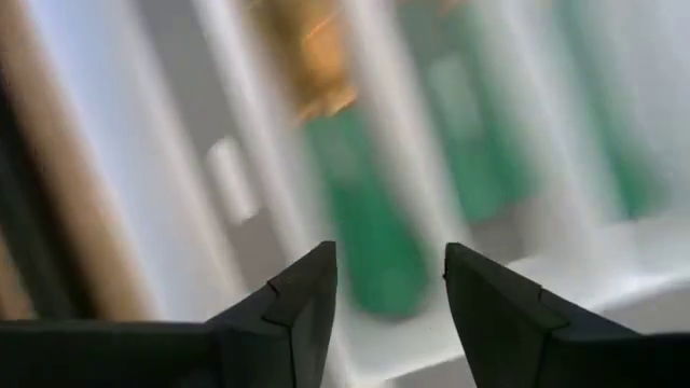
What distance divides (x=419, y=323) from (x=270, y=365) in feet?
0.430

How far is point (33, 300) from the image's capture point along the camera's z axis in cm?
18.1

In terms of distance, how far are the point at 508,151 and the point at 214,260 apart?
0.506ft

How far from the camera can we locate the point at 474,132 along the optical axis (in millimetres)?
168

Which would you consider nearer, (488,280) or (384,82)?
(488,280)

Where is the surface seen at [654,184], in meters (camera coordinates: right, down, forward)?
(0.149, -0.006, 0.168)

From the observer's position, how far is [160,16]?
0.154 meters

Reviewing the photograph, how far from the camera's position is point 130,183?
0.550ft

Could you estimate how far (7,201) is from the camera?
0.174m

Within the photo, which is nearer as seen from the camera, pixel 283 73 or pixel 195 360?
pixel 195 360

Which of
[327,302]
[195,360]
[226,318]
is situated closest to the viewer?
[195,360]

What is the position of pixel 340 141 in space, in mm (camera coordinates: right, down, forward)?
(-4, -26, 161)

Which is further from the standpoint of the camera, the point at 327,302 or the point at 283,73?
the point at 283,73

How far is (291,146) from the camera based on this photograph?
0.160 m

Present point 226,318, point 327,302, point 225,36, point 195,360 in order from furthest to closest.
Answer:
point 225,36 → point 327,302 → point 226,318 → point 195,360

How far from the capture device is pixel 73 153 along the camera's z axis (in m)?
0.171

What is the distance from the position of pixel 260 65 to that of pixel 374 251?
100 mm

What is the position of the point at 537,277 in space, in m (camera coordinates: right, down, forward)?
(0.095, 0.040, 0.174)

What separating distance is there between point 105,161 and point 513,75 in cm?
20.1

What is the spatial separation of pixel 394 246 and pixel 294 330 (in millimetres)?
108

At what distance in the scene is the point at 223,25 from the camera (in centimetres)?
15.4

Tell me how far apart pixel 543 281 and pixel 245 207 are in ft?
0.500

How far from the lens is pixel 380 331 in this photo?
0.555 feet
